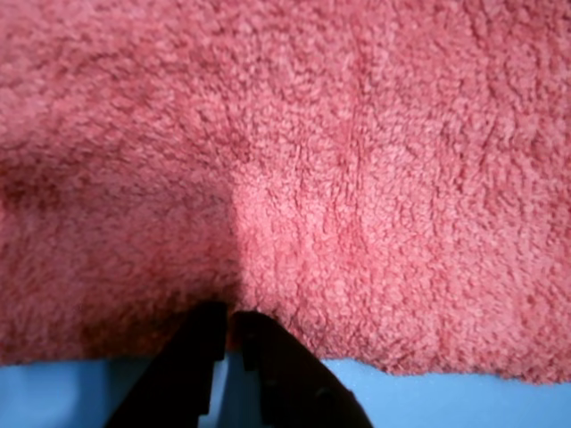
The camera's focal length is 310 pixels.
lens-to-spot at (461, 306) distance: 0.07 m
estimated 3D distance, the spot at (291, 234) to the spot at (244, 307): 0.02 m
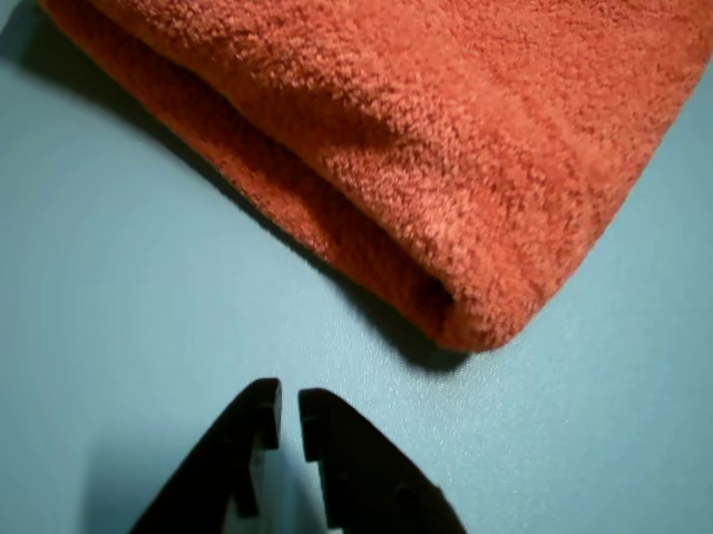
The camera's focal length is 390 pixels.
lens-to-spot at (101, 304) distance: 0.13 m
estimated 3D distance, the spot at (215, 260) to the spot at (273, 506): 0.08 m
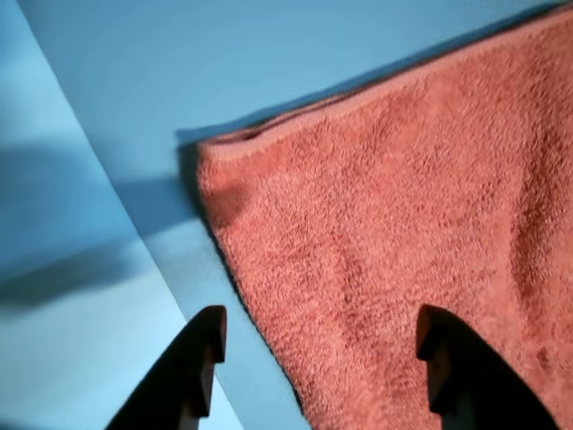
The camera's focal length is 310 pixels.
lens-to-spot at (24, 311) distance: 0.13 m
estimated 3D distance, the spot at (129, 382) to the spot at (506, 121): 0.23 m
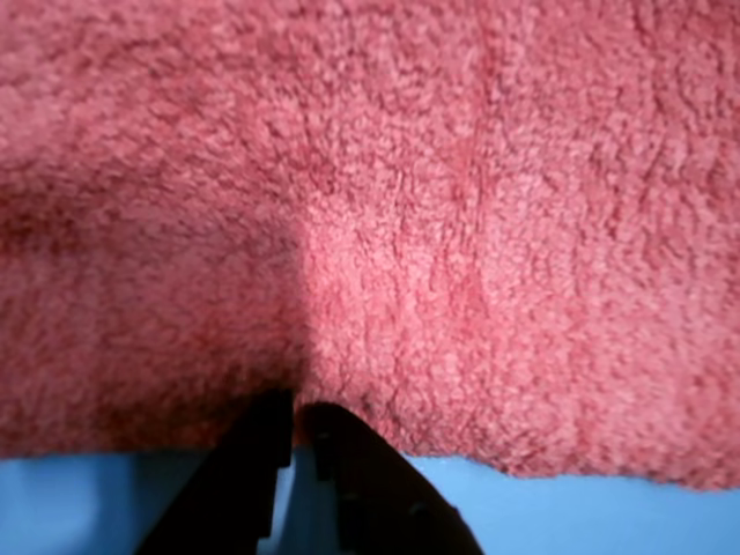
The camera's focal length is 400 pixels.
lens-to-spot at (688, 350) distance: 0.07 m
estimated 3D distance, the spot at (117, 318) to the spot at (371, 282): 0.04 m
